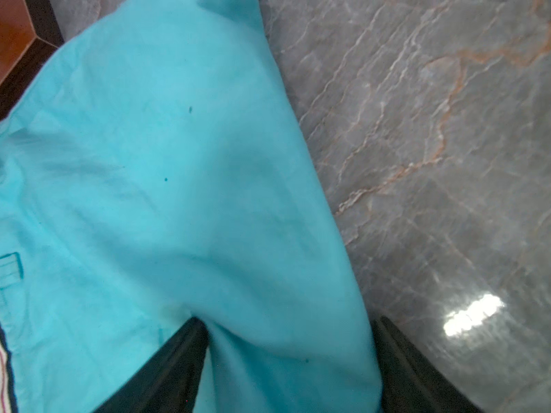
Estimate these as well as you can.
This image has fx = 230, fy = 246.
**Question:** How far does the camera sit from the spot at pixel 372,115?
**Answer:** 3.7in.

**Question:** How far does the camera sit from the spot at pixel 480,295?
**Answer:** 3.3in.

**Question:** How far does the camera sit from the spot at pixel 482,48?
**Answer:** 3.2in.

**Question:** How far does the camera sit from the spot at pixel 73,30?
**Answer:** 6.0in.

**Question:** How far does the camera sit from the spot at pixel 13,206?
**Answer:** 6.3in.

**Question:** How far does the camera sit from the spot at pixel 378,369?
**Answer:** 3.4in.

